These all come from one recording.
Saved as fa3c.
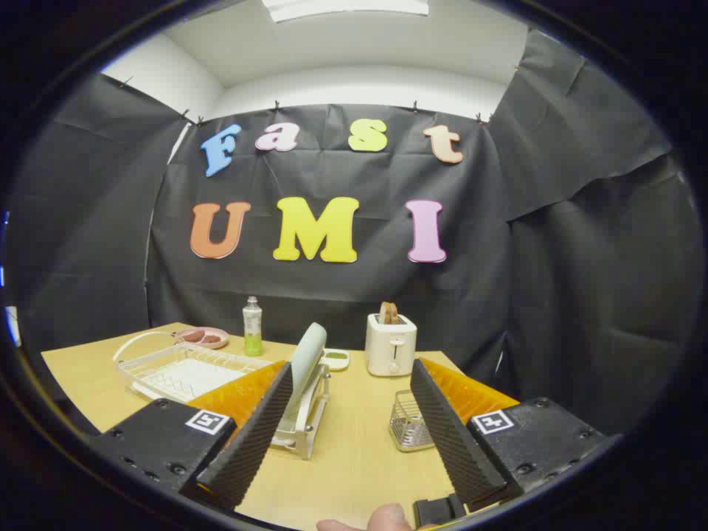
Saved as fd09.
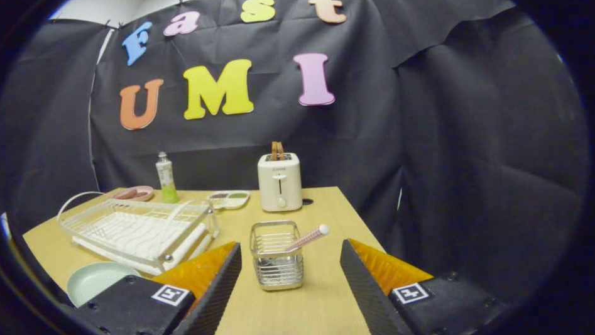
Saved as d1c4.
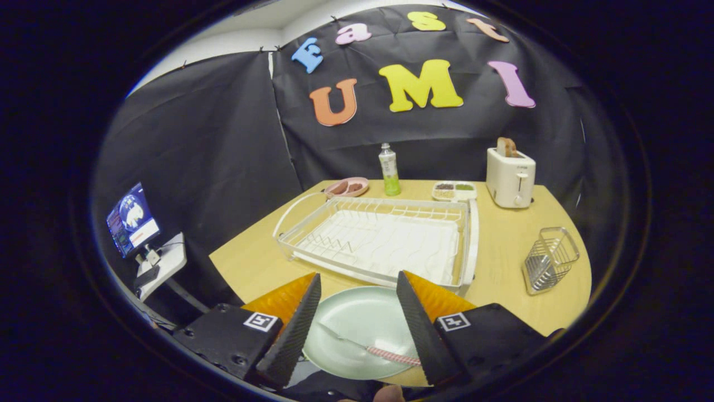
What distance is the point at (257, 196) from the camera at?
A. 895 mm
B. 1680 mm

A.

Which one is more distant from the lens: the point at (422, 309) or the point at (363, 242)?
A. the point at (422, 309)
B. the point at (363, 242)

B.

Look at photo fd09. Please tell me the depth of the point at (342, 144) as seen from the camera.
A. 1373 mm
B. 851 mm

B.

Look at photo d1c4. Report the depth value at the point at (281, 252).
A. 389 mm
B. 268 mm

A.

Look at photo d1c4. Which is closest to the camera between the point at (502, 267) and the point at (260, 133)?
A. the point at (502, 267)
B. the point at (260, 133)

A.

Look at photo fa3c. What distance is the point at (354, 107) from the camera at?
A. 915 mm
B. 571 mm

A.

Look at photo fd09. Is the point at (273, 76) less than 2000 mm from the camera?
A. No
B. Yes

B.

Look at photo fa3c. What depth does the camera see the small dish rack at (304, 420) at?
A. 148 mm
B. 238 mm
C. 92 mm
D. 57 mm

B.

